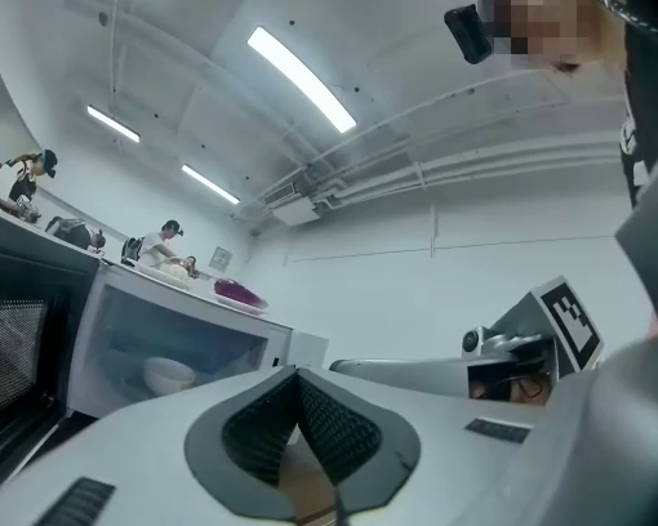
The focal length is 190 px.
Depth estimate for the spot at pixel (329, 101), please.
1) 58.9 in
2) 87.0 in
1
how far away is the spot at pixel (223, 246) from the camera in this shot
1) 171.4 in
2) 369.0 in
1
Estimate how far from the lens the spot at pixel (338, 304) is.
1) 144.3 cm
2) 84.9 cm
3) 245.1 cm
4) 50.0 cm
3
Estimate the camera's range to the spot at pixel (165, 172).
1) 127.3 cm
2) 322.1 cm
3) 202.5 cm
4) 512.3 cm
2
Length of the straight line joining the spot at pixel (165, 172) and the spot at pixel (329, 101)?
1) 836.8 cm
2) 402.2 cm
2
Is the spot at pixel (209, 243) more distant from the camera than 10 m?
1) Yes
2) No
2
